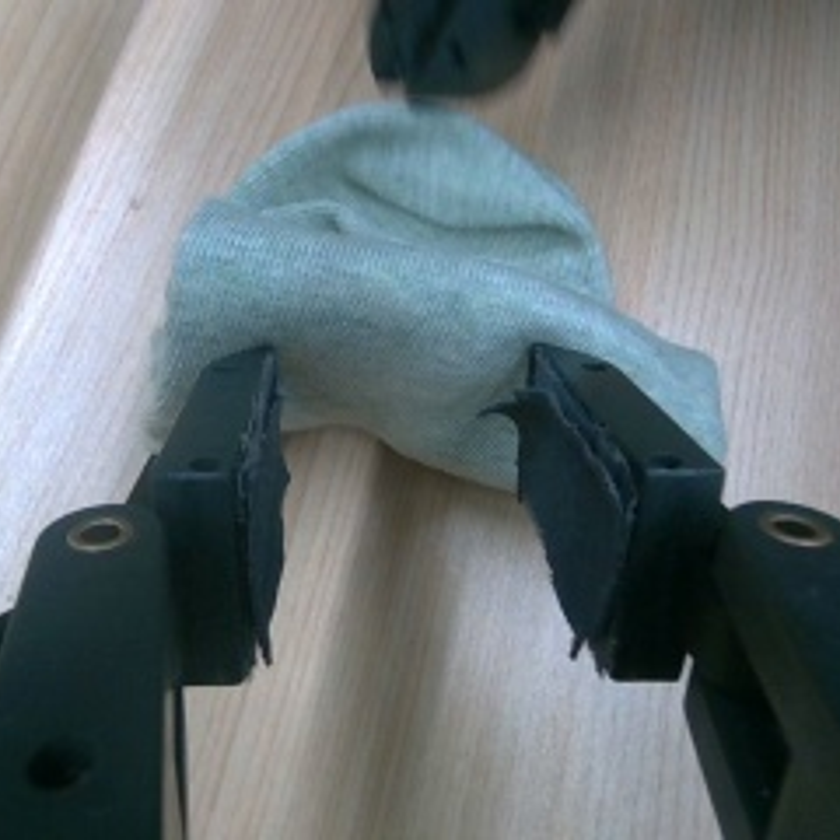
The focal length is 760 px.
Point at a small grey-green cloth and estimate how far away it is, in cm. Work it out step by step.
Position in the image: (393, 253)
Edge pixels: (179, 253), (639, 323)
Size in pixels = √((639 − 179)² + (323 − 253)²) = 465 px
Real size ≈ 5.9 cm
Depth = focal length × real size ÷ size in pixels = 760 × 5.9 ÷ 465 = 9.6 cm
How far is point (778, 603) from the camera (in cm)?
6.2
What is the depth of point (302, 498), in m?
0.14
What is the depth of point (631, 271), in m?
0.15
